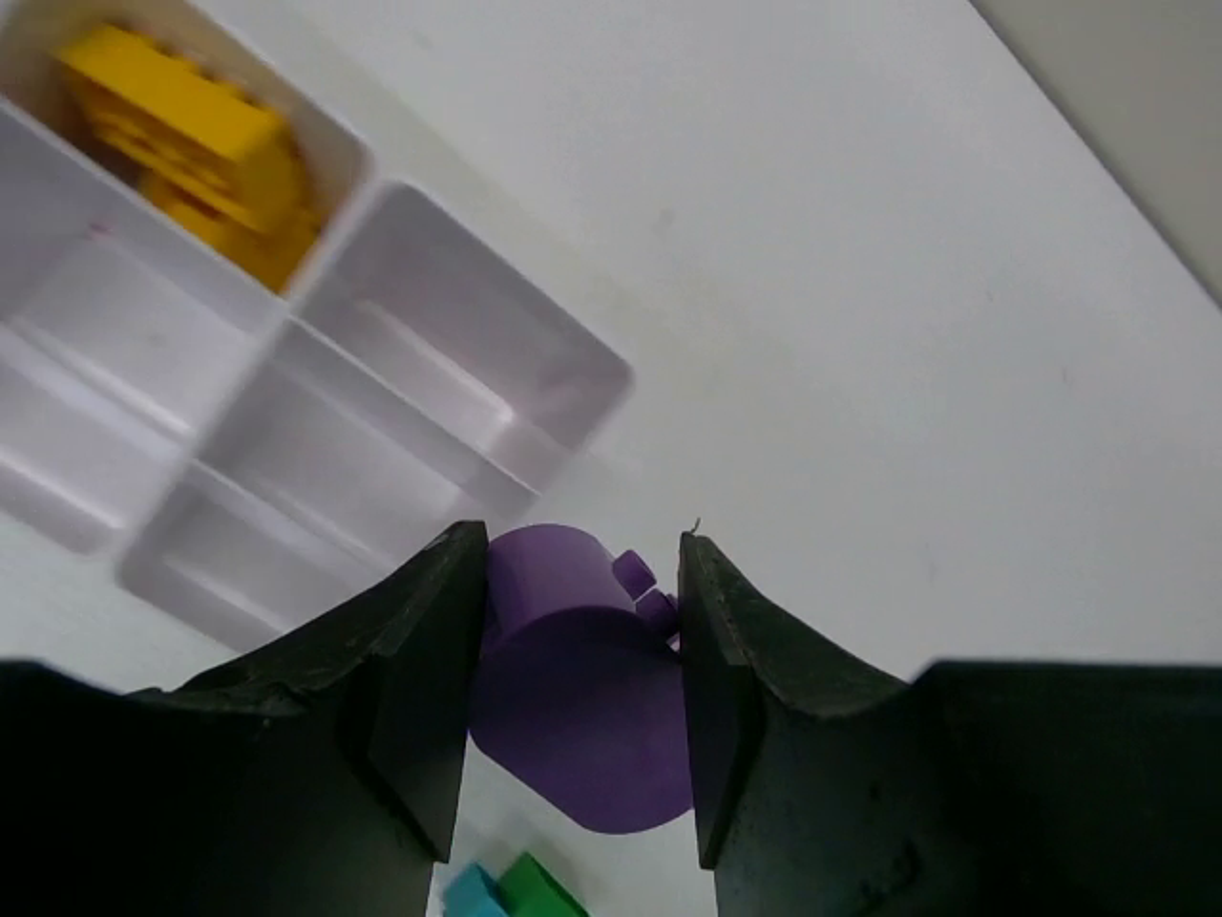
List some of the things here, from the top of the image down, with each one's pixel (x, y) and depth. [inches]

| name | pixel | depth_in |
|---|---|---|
| yellow toy block | [235, 155] | 8.5 |
| white divided tray | [243, 461] | 12.3 |

